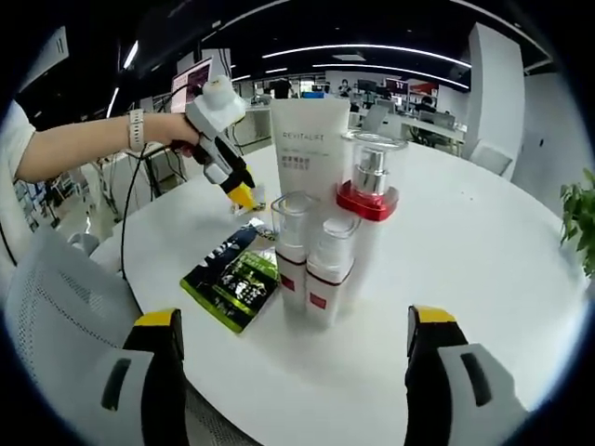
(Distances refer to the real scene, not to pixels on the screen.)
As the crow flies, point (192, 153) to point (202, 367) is 27 cm.
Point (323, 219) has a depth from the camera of 12 cm.
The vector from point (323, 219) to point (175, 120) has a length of 24 cm.
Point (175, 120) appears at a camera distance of 20 cm.
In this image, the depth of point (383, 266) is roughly 23 cm.
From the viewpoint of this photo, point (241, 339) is 16 cm away.
